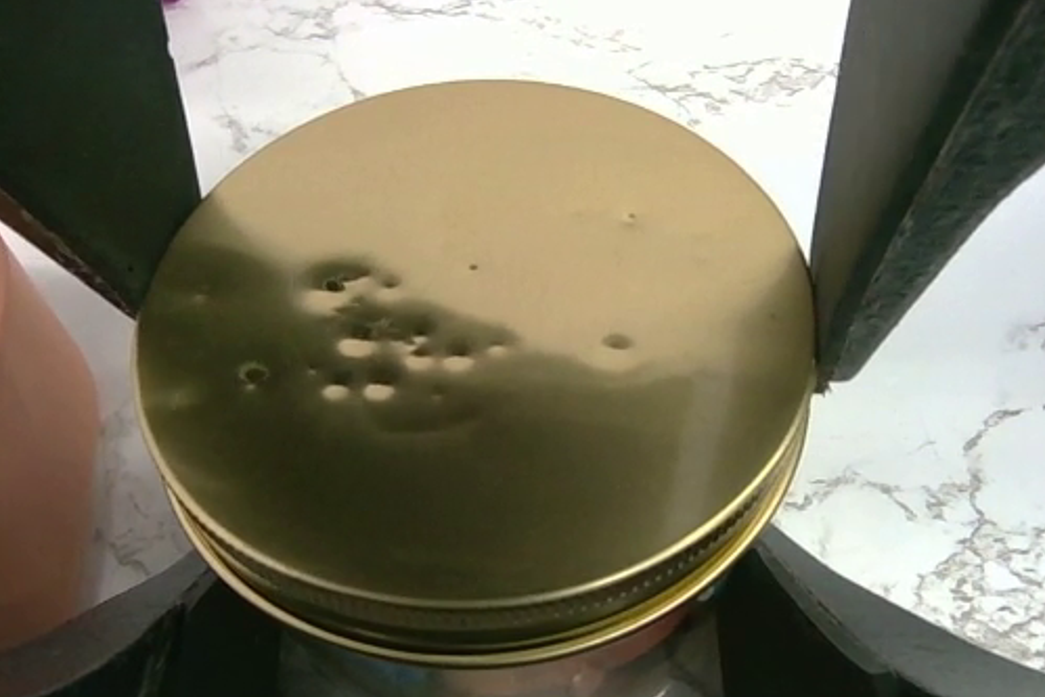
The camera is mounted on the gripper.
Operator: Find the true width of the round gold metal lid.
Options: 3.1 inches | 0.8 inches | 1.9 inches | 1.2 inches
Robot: 3.1 inches
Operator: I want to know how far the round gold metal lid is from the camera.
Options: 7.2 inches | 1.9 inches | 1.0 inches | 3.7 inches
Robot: 3.7 inches
